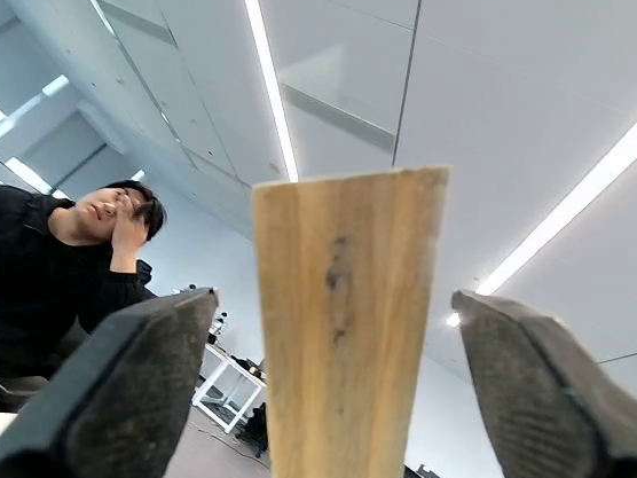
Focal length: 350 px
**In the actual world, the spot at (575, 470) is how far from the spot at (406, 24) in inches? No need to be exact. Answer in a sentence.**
It comes to 76 inches.

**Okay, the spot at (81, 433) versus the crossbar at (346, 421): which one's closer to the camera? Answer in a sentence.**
Pretty sure it's the spot at (81, 433).

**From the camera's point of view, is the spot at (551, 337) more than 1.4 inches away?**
Yes.

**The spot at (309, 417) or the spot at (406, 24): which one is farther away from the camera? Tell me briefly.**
The spot at (406, 24), by depth.

